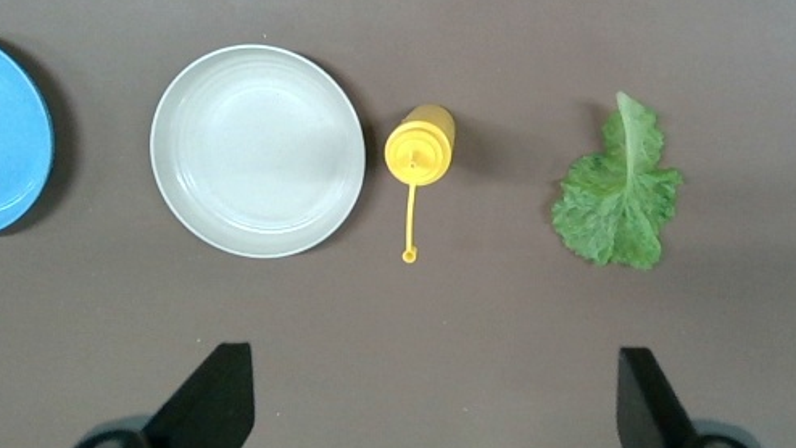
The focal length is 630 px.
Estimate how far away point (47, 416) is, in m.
0.637
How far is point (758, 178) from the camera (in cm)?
59.5
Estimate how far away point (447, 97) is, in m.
0.584
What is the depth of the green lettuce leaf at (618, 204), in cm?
59.6
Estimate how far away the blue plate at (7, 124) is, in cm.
59.3
